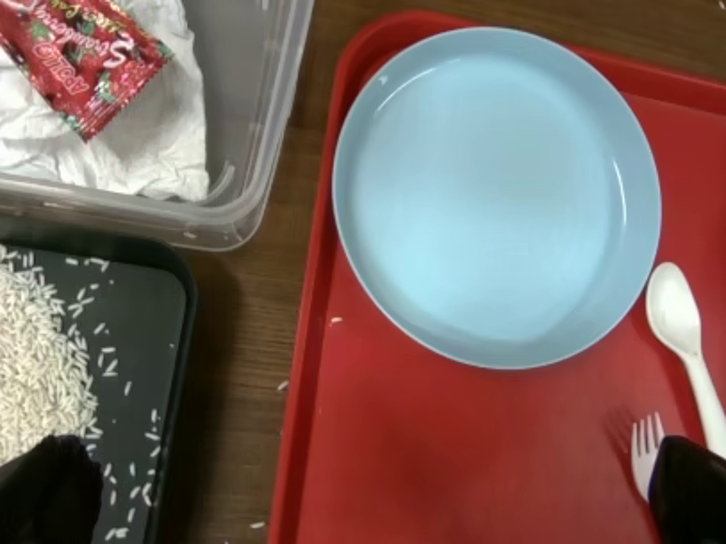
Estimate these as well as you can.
<question>Give the depth of pixel (709, 266) relative to the camera. Tell me briefly.</question>
<answer>The distance from the camera to pixel (709, 266) is 34.5 centimeters.</answer>
<question>Tell me the distance between the camera and pixel (509, 400). Answer in a sentence.</question>
<answer>Seen from the camera, pixel (509, 400) lies at a depth of 31.5 centimeters.</answer>
<question>Quick one: depth of pixel (141, 280)? Tell me briefly.</question>
<answer>Pixel (141, 280) has a depth from the camera of 28.9 centimeters.</answer>
<question>How far are pixel (593, 320) and pixel (648, 238) from each other? Answer in a sentence.</question>
<answer>Taking depth into account, pixel (593, 320) and pixel (648, 238) are 5.7 centimeters apart.</answer>
<question>Estimate the distance from the camera to pixel (136, 18). Answer in a sentence.</question>
<answer>Relative to the camera, pixel (136, 18) sits at a depth of 28.3 centimeters.</answer>
